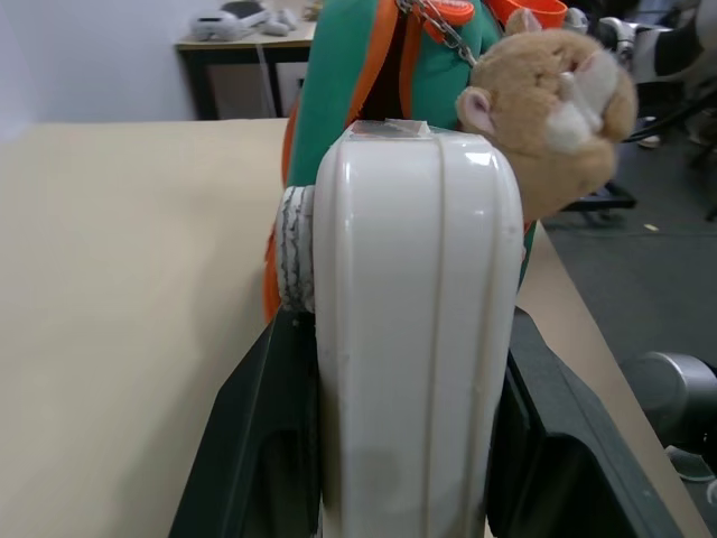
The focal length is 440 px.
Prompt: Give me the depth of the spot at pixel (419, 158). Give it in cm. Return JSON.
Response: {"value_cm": 6.1}

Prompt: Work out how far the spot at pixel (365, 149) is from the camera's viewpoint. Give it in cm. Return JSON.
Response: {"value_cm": 6.1}

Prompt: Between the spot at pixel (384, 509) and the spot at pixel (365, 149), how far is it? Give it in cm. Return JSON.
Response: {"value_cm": 5.1}

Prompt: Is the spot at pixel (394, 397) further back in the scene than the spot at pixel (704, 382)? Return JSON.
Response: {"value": false}

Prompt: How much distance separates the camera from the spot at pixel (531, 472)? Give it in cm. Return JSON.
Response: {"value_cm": 5.6}

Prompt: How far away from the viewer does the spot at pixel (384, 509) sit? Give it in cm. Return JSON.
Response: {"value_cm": 6.4}

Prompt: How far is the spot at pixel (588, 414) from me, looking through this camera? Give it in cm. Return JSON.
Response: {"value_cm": 5.8}

